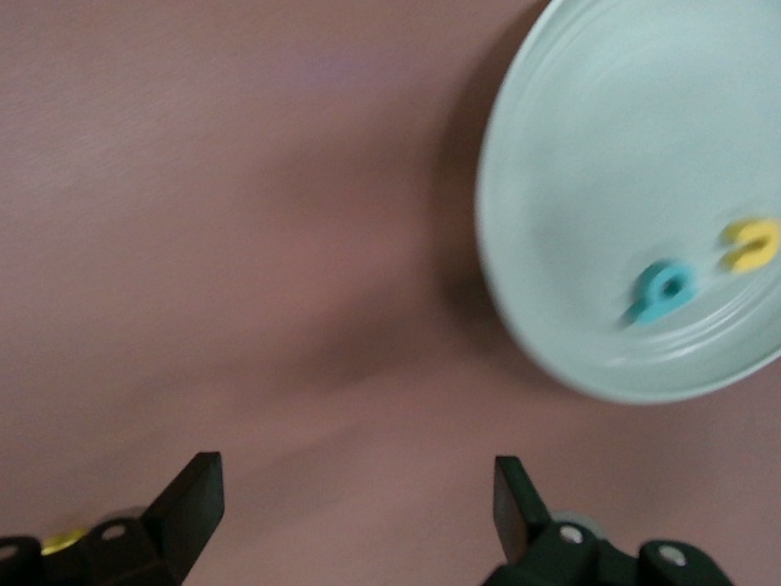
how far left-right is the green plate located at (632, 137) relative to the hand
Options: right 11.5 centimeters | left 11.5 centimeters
right 11.5 centimeters
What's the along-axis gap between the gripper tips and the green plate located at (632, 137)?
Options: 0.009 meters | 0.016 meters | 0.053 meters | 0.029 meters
0.053 meters
